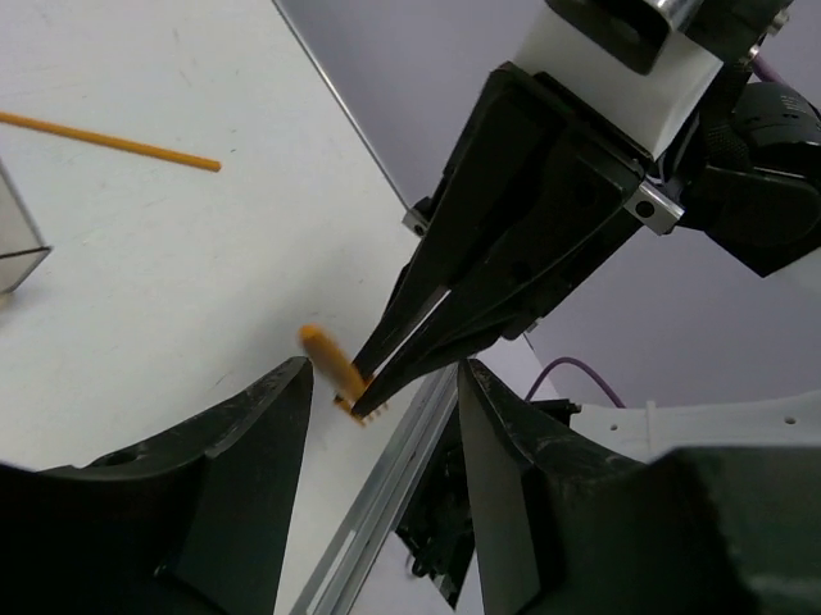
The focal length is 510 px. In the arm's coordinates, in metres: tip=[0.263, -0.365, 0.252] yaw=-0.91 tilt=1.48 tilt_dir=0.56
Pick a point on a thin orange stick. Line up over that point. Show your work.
Thin orange stick: pixel (27, 122)
Where the gripper would land: (77, 482)
Offset right in the picture ≈ -0.100 m
Offset up in the picture ≈ 0.204 m
Picture right, in the arm's axes = (cos(yaw), sin(yaw)) = (cos(-0.91), sin(-0.91)) = (0.614, -0.790)
Picture up, in the arm's axes = (-sin(yaw), cos(yaw)) = (0.790, 0.614)
Move = offset right * picture right + offset up * picture up = -0.100 * (0.614, -0.790) + 0.204 * (0.790, 0.614) = (0.100, 0.204) m
Goal = tip + move = (0.263, -0.365) + (0.100, 0.204) = (0.363, -0.161) m
Distance to move = sqrt(0.100^2 + 0.204^2) = 0.227 m
Lined up before the move (within 0.02 m)? 0.227 >= 0.02, so no
